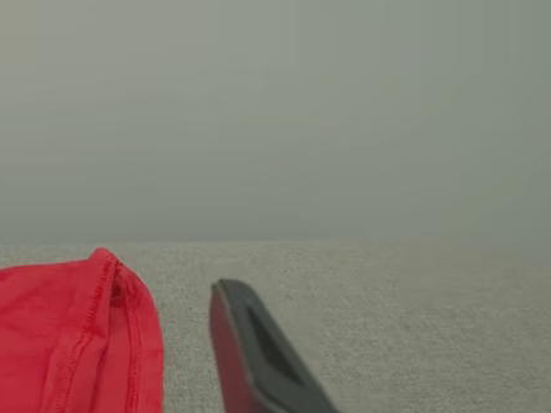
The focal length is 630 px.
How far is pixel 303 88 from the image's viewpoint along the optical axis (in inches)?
27.61

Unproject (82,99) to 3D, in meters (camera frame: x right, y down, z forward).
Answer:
(-0.203, -0.118, 0.659)

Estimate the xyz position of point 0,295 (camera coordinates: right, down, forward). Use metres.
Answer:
(-0.147, 0.049, 0.317)

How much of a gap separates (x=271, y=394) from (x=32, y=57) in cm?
62.9

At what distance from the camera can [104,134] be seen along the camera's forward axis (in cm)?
67.9

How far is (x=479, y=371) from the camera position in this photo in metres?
0.35

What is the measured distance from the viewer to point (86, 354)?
0.924 ft

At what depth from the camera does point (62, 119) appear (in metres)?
0.66

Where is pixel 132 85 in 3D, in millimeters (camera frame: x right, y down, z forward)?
(-150, -130, 664)

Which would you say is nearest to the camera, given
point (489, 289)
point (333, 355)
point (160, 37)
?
point (333, 355)

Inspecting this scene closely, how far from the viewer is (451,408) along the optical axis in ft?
1.03

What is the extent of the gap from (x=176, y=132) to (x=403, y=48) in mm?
239

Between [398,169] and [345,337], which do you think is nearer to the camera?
[345,337]

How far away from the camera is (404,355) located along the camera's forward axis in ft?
1.15

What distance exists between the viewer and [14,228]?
705mm

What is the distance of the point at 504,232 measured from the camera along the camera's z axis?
0.81 m

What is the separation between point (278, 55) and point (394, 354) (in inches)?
16.12

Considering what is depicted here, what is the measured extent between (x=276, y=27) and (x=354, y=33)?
77 millimetres

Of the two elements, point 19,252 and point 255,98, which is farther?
point 255,98

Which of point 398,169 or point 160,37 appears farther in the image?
point 398,169

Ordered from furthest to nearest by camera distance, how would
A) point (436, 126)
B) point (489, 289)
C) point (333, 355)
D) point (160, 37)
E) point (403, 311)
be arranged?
point (436, 126) > point (160, 37) > point (489, 289) > point (403, 311) > point (333, 355)

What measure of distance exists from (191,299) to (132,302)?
4.3cm
